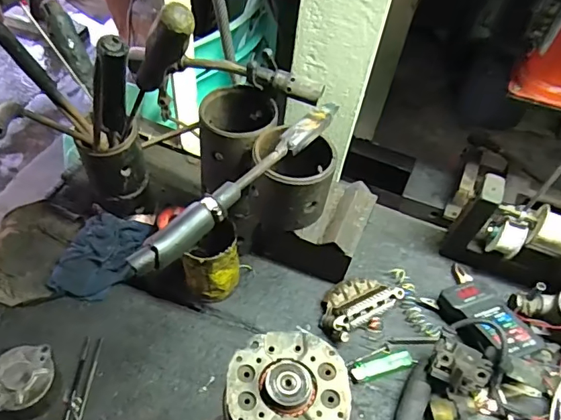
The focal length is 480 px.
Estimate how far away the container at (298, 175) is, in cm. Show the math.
Opposite edges: (282, 126), (282, 231)
True span across the line of sight ≈ 11.7 cm
Span in the image = 231 - 126 = 105 px
Depth = focal length · true span / span in the image = 480 · 11.7 / 105 = 53.5 cm
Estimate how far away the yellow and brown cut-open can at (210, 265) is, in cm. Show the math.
Opposite edges: (219, 222), (219, 301)
True span across the line of sight ≈ 10.5 cm
Span in the image = 301 - 222 = 79 px
Depth = focal length · true span / span in the image = 480 · 10.5 / 79 = 63.8 cm
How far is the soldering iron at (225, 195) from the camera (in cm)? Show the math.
Opposite edges: (133, 272), (338, 108)
True span across the line of sight ≈ 25.7 cm
Span in the image = √((338 - 133)² + (272 - 108)²) = 263 px
Depth = focal length · true span / span in the image = 480 · 25.7 / 263 = 46.9 cm
